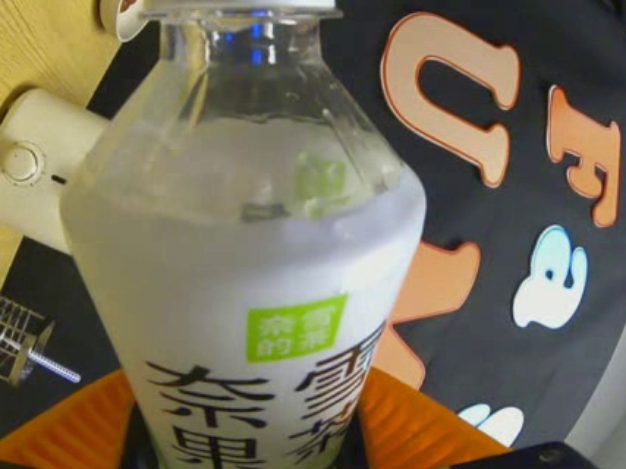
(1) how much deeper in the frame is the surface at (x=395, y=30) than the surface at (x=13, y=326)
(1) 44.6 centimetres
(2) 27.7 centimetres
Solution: 2
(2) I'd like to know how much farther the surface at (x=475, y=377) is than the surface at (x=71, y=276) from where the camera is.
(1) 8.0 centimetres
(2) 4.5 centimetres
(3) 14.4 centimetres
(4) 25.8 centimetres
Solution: 4
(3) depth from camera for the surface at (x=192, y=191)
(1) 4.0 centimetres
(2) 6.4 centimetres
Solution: 2
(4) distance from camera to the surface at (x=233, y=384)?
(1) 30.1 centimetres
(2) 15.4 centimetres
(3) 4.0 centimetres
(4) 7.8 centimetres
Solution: 4
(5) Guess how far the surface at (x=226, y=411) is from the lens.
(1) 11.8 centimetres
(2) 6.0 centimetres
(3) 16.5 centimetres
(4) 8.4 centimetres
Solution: 4
